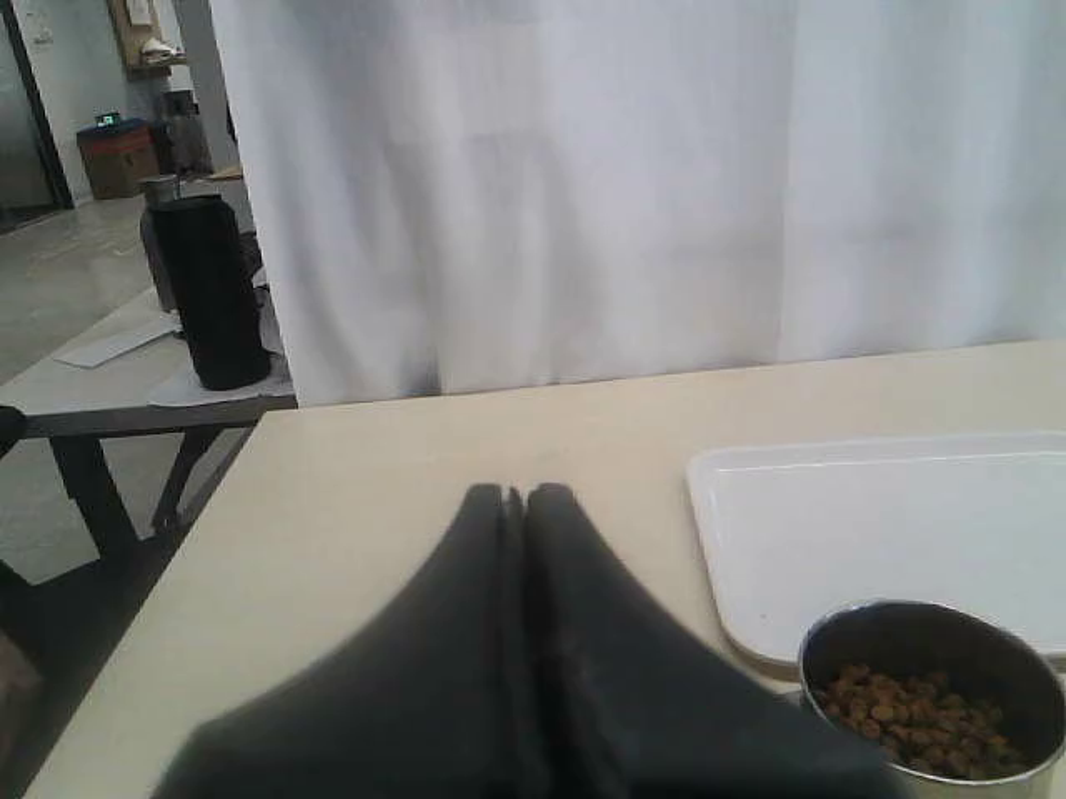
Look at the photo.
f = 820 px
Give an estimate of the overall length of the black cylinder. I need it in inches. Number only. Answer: 7.9
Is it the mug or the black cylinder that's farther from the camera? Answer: black cylinder
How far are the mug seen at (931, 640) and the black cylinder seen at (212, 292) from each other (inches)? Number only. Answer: 28.3
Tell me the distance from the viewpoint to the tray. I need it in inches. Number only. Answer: 20.4
